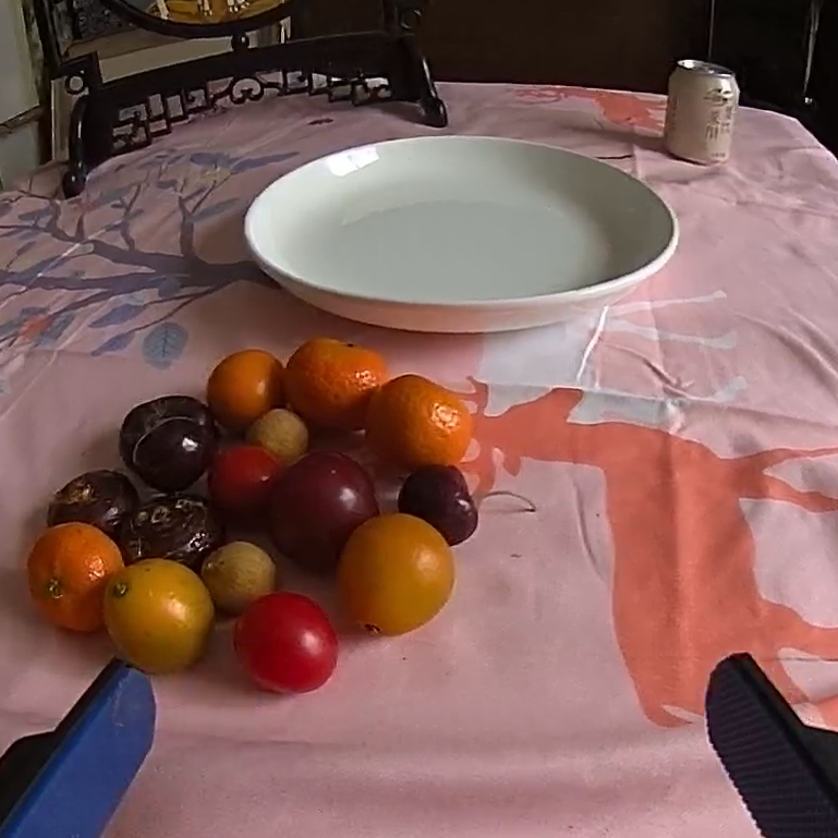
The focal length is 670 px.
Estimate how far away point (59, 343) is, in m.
0.349
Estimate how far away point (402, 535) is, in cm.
20.5
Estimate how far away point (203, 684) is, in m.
0.199
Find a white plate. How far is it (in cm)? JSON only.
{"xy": [427, 231], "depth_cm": 40.6}
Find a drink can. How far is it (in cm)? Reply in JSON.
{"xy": [700, 93], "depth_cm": 48.1}
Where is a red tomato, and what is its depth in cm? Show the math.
Location: (288, 644)
Edge pixels: (257, 599), (317, 688)
Size in the image = √((317 - 257)² + (688 - 599)²) = 107 px
True size ≈ 3.2 cm
Distance from the camera = focal length × true size / size in the image = 670 × 3.2 / 107 = 20.0 cm
